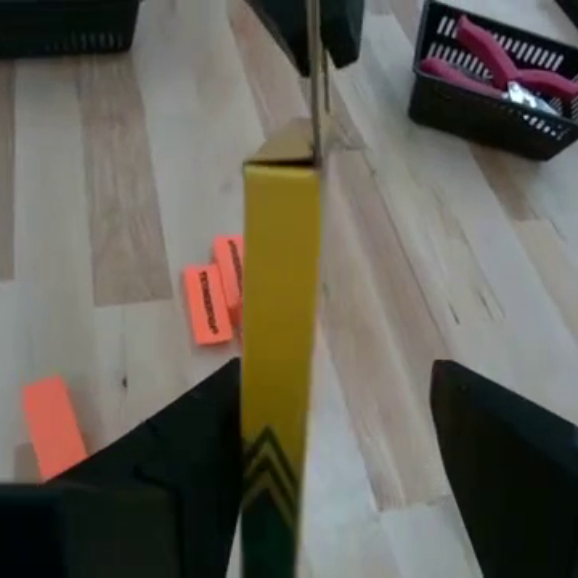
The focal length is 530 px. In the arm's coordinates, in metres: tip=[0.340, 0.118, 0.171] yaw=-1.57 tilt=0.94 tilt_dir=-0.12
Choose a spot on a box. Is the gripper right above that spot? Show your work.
Box: at (281, 321)
Where the gripper would land: (255, 526)
Error right in the image ~ -0.020 m (measured in the arm's xy plane; from this camera angle, the point appears right of the landing spot)
Error up in the image ~ -0.011 m (measured in the arm's xy plane; from this camera angle, the point appears above the landing spot)
Image right, in the arm's axes = (cos(yaw), sin(yaw)) = (cos(-1.57), sin(-1.57)) = (0.001, -1.000)
Image up, in the arm's axes = (-sin(yaw), cos(yaw)) = (1.000, 0.001)
Move = error right * image right + error up * image up = -0.020 * (0.001, -1.000) + (-0.011) * (1.000, 0.001) = (-0.011, 0.020) m
Target = tip + move = (0.340, 0.118) + (-0.011, 0.020) = (0.329, 0.138) m
Distance to move = sqrt((-0.011)**2 + 0.020**2) = 0.023 m
Lined up (within 0.02 m)? 0.023 >= 0.02, so no
